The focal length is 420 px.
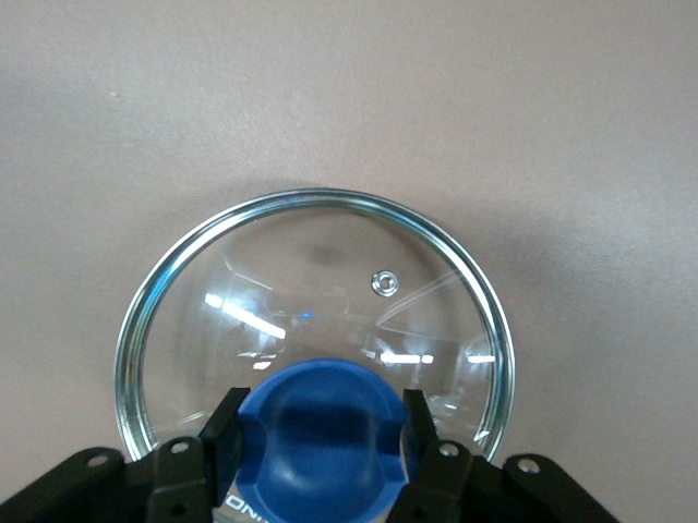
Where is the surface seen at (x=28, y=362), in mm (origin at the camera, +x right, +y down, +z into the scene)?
(-165, 49, 214)

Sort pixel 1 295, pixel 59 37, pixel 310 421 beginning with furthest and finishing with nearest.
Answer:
pixel 1 295, pixel 59 37, pixel 310 421

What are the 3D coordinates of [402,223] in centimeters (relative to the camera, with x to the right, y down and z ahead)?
(2.1, -1.7, 17.4)

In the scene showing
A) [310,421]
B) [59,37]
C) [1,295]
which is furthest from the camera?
[1,295]

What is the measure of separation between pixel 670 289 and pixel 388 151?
15.4cm

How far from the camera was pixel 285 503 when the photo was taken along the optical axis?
0.436 feet

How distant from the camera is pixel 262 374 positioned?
0.651 ft

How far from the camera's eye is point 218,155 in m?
0.195

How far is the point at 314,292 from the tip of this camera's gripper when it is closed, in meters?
0.057

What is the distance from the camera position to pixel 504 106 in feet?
0.626

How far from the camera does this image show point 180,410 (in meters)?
0.206

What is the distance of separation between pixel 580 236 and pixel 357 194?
0.361 ft

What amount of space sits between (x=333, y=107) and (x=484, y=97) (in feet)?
0.226

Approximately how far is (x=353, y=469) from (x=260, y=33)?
0.181 meters

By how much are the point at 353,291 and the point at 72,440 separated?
173mm

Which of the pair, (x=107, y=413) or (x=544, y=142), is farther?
(x=107, y=413)

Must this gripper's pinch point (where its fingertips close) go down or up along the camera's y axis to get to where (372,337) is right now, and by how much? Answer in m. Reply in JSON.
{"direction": "up", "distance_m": 0.031}

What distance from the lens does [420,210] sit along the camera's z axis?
200 millimetres

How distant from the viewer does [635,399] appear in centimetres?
21.8

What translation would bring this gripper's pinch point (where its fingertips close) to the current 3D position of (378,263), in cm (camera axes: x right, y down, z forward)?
(2.2, -6.4, 2.2)

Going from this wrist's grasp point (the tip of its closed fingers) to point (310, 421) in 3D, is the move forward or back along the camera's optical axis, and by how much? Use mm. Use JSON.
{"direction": "back", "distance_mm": 27}

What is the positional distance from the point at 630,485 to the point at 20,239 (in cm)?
33.9

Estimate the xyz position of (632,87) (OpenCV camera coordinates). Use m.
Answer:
(0.126, -0.081, 0.189)

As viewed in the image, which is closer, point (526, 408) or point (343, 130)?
point (343, 130)

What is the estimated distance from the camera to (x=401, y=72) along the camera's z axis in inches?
7.42

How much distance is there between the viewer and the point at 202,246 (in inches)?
6.79
